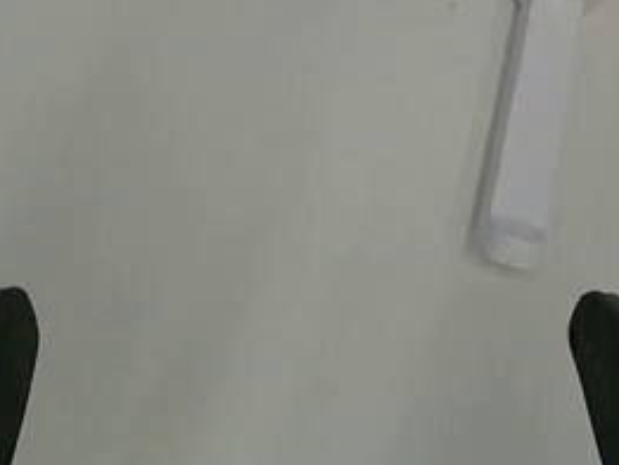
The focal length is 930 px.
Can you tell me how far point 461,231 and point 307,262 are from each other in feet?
0.260

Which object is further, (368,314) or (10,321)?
(368,314)

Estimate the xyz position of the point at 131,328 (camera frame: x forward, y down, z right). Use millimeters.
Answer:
(432, 44, -82)

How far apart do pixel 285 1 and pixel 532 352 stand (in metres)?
0.227

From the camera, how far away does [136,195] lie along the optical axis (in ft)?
1.495

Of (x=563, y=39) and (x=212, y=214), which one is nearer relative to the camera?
(x=212, y=214)

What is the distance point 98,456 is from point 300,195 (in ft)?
0.508

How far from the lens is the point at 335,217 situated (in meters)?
0.460

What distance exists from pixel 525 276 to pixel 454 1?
0.162 meters

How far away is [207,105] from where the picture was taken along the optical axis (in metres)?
0.475

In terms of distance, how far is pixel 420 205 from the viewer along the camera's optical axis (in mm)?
465

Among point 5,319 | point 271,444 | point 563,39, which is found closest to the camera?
point 5,319

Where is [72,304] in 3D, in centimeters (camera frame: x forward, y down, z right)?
(43.4, 3.3, -11.0)

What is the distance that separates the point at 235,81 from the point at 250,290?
11.4 cm

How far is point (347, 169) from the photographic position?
469mm

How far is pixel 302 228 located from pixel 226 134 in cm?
6.4

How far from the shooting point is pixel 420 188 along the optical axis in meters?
0.469

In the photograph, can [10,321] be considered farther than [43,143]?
No

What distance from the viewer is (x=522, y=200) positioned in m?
0.448

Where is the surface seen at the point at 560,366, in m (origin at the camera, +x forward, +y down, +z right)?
(0.442, 0.064, 0.120)

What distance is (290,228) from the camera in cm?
45.6

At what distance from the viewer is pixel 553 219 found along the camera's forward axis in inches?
18.45

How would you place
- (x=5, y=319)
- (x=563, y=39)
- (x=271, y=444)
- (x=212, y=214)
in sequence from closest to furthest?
(x=5, y=319) → (x=271, y=444) → (x=212, y=214) → (x=563, y=39)
